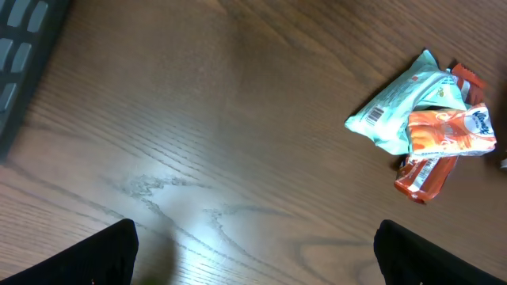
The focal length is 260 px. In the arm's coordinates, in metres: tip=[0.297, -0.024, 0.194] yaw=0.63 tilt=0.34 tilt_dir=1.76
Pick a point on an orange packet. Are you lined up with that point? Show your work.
Orange packet: pixel (423, 174)
Where the gripper would land: (228, 145)
Error right in the picture ~ 0.224 m
Error up in the picture ~ -0.032 m
Picture right, in the arm's axes = (cos(yaw), sin(yaw)) = (cos(0.63), sin(0.63)) = (0.808, 0.589)
Picture up, in the arm's axes = (-sin(yaw), cos(yaw)) = (-0.589, 0.808)
Move = error right * picture right + error up * picture up = 0.224 * (0.808, 0.589) + (-0.032) * (-0.589, 0.808) = (0.200, 0.106) m
New position = tip + move = (0.297, -0.024) + (0.200, 0.106) = (0.497, 0.082) m
Distance to move = sqrt(0.200**2 + 0.106**2) = 0.226 m
Lined up (within 0.02 m)? 0.226 >= 0.02, so no
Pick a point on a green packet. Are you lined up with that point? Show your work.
Green packet: pixel (425, 88)
Where the gripper would land: (228, 145)
Error right in the picture ~ 0.199 m
Error up in the picture ~ 0.065 m
Picture right, in the arm's axes = (cos(yaw), sin(yaw)) = (cos(0.63), sin(0.63)) = (0.808, 0.589)
Picture up, in the arm's axes = (-sin(yaw), cos(yaw)) = (-0.589, 0.808)
Move = error right * picture right + error up * picture up = 0.199 * (0.808, 0.589) + 0.065 * (-0.589, 0.808) = (0.123, 0.170) m
New position = tip + move = (0.297, -0.024) + (0.123, 0.170) = (0.420, 0.146) m
Distance to move = sqrt(0.123**2 + 0.170**2) = 0.210 m
Lined up (within 0.02 m)? 0.210 >= 0.02, so no
